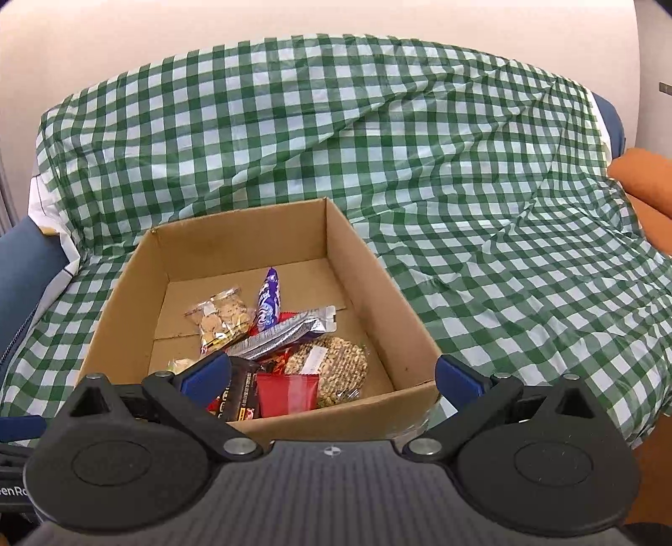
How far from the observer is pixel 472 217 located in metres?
0.682

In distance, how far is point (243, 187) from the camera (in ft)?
2.071

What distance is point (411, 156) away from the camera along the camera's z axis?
2.210 feet

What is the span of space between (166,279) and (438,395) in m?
0.435

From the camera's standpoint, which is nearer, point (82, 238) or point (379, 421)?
point (379, 421)

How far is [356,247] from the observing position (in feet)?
1.184

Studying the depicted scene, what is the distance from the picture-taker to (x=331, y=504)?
0.136 ft

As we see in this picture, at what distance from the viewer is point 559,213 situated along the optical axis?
70.5 centimetres

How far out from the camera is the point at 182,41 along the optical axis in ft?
1.870

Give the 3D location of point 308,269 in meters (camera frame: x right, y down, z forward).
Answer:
(-0.036, -0.019, 0.493)

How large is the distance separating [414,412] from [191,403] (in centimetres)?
16.8

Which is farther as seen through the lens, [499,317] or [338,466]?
[499,317]

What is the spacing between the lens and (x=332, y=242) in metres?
0.461

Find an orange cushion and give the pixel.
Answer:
[647,181]

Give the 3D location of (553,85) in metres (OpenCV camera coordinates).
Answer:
(0.729, -0.641, 0.682)

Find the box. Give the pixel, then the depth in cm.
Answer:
(235, 235), 45.6 cm

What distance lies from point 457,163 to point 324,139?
0.334m

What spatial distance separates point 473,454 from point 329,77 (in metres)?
0.733

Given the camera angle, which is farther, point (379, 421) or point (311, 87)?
point (311, 87)

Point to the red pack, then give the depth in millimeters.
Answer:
(288, 393), 255 millimeters
